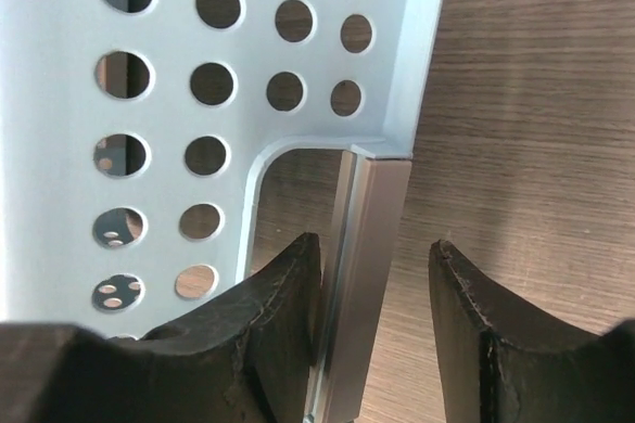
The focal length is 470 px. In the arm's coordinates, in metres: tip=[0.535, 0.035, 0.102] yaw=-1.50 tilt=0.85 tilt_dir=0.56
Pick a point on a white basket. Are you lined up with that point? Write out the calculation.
White basket: pixel (38, 24)
Spot straight below the gripper: (373, 249)
Gap right in the image ~ -0.046 m
Gap up in the image ~ 0.061 m
Image right, in the arm's axes = (cos(yaw), sin(yaw)) = (cos(-1.50), sin(-1.50)) = (0.071, -0.997)
Image up, in the arm's axes = (-sin(yaw), cos(yaw)) = (0.997, 0.071)
Move = gap right * image right + gap up * image up = -0.046 * (0.071, -0.997) + 0.061 * (0.997, 0.071) = (0.058, 0.050) m
Goal = tip + move = (0.535, 0.035) + (0.058, 0.050) = (0.593, 0.085) m
Distance to move = sqrt(0.058**2 + 0.050**2) = 0.077 m
Lined up (within 0.02 m)? 0.077 >= 0.02, so no
